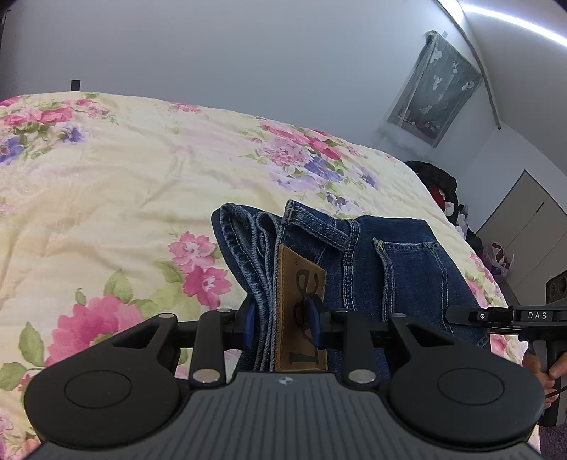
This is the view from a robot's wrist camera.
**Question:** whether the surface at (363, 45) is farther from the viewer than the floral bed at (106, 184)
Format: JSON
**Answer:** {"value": true}

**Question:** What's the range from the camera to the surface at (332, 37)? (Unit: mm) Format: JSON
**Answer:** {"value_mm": 1458}

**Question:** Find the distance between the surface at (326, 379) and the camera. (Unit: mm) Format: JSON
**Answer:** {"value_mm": 59}

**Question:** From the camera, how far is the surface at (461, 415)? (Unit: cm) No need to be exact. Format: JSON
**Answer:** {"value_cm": 4}

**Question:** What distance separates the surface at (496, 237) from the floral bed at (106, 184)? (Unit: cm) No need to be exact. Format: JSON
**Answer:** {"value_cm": 337}

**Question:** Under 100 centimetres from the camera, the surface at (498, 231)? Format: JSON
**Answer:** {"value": false}

